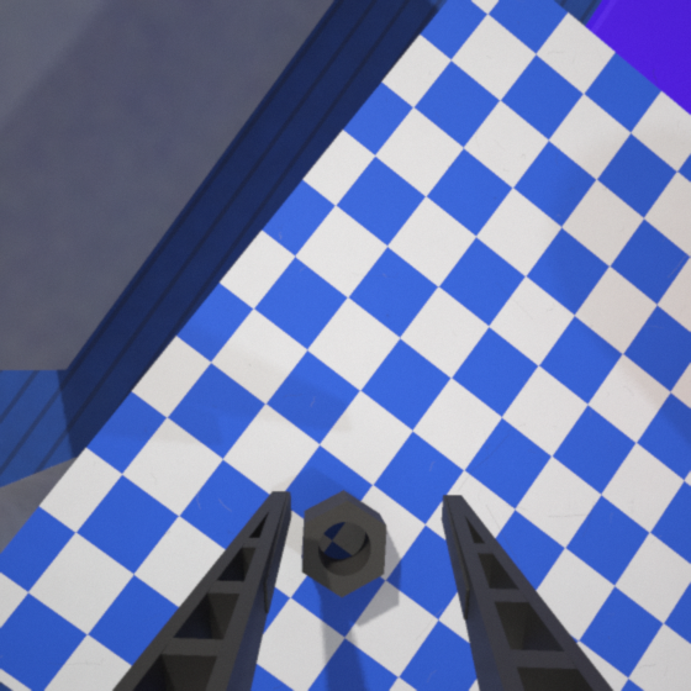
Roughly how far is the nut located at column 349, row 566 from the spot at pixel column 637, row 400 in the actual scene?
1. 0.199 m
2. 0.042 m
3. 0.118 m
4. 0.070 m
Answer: 3.
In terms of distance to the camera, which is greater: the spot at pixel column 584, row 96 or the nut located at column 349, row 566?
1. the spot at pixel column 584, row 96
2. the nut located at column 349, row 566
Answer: 1.
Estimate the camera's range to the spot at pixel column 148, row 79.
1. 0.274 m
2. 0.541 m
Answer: 2.
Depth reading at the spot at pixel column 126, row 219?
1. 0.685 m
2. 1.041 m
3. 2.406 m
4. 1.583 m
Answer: 1.
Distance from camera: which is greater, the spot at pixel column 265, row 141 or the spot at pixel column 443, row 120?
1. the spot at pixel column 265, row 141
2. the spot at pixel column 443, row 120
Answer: 1.
